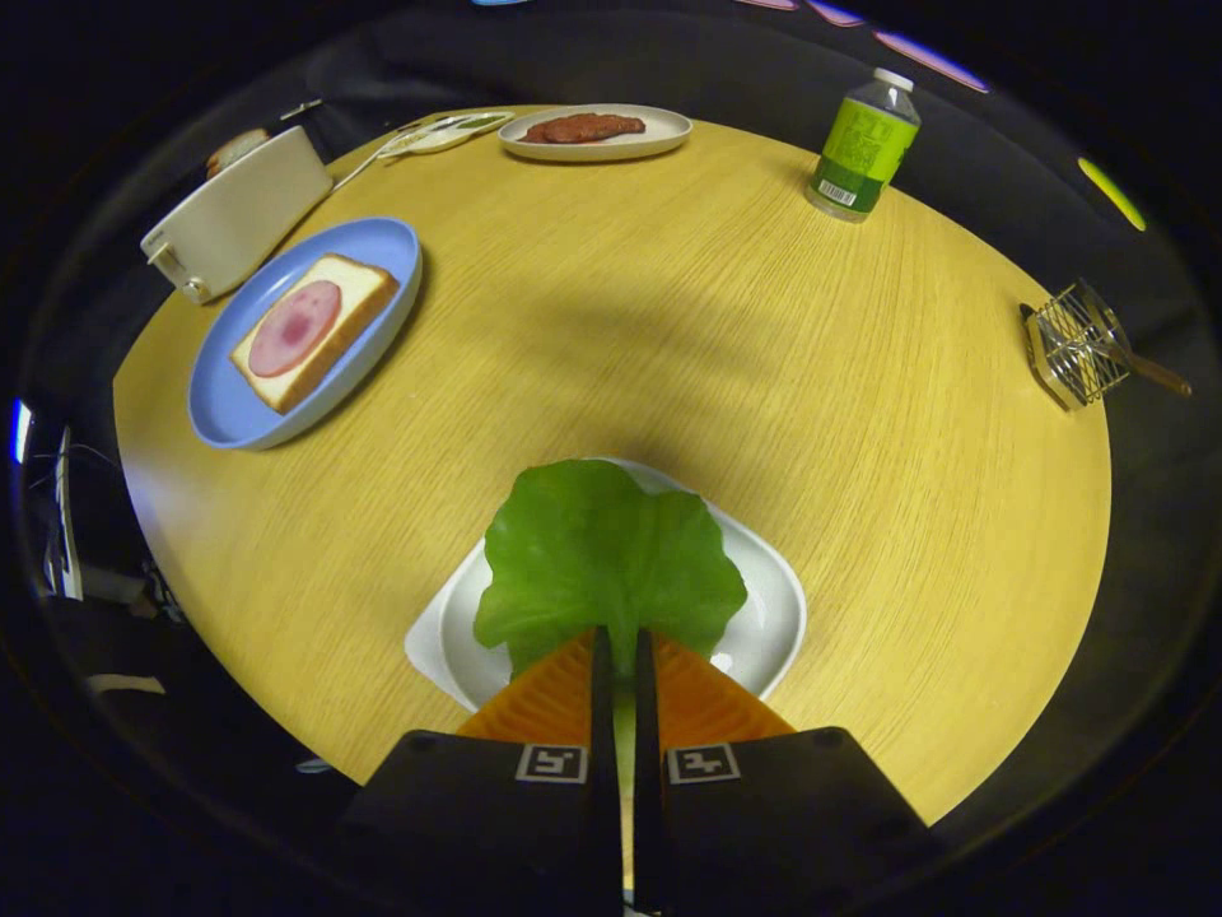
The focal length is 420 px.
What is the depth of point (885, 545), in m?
0.178
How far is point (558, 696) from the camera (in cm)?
9.6
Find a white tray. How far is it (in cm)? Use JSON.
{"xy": [469, 670], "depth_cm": 15.1}
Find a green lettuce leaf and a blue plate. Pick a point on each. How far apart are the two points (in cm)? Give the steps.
Green lettuce leaf: at (661, 575), depth ≈ 14.6 cm
Blue plate: at (344, 240), depth ≈ 22.5 cm
Offset across the image ≈ 35.7 cm
Depth offset = 22.5 - 14.6 = 7.9 cm
Straight-line distance = √(offset across the image² + depth offset²) = √(35.7² + 7.9²) = 36.6 cm
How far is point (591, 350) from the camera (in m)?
0.213
